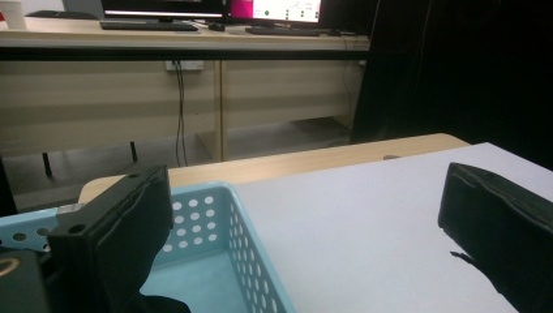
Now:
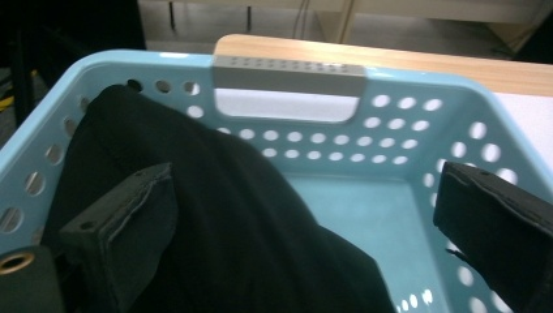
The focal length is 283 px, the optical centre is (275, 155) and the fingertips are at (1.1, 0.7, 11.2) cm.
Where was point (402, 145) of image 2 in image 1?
[207, 227]
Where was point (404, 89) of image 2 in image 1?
[188, 195]
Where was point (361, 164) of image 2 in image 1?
[190, 248]
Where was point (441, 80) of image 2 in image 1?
[208, 185]
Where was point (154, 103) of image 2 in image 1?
[12, 250]
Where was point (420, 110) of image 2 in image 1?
[204, 204]
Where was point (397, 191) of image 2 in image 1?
[220, 257]
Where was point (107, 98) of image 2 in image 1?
out of view
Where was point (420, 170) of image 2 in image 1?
[227, 239]
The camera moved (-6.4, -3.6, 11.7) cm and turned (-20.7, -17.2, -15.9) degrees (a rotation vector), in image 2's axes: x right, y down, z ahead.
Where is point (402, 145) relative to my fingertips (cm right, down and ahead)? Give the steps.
In image 1: (207, 227)
Lens distortion: small
Without the rotation = (207, 227) rotated by (20.7, 17.2, 15.9) degrees = (291, 114)
Parallax in x = 291 - 402 = -111 px
Pixels from centre = 291 - 275 = 16 px
Depth = (focal length · move right - pixels from centre · move ahead) / parallax = (283 · (-6.4) - 16 · 11.7) / (-111) = (-1811.2 - 187.2) / (-111) = -1998.4 / (-111) = 18.0 cm
Right of the camera = (x - centre x) · depth / focal length = (402 - 275) · 18.0 / 283 = 8.1 cm
Down from the camera = (y - centre y) · depth / focal length = (145 - 155) · 18.0 / 283 = -0.6 cm
From the fingertips = (right, down, depth) - fingertips = (8.1, -0.6, 18.0) - (1.1, 0.7, 11.2) = (7.0, -1.3, 6.8) cm
If I closed now, would that point be between the fingertips? no
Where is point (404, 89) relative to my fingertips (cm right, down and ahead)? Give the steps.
In image 1: (188, 195)
Lens distortion: small
Without the rotation = (188, 195) rotated by (20.7, 17.2, 15.9) degrees = (281, 79)
Parallax in x = 281 - 404 = -123 px
Pixels from centre = 281 - 275 = 6 px
Depth = (focal length · move right - pixels from centre · move ahead) / parallax = (283 · (-6.4) - 6 · 11.7) / (-123) = (-1811.2 - 70.2) / (-123) = -1881.4 / (-123) = 15.3 cm
Right of the camera = (x - centre x) · depth / focal length = (404 - 275) · 15.3 / 283 = 7.0 cm
Down from the camera = (y - centre y) · depth / focal length = (89 - 155) · 15.3 / 283 = -3.6 cm
From the fingertips = (right, down, depth) - fingertips = (7.0, -3.6, 15.3) - (1.1, 0.7, 11.2) = (5.9, -4.3, 4.1) cm
If I closed now, would that point be between the fingertips? no
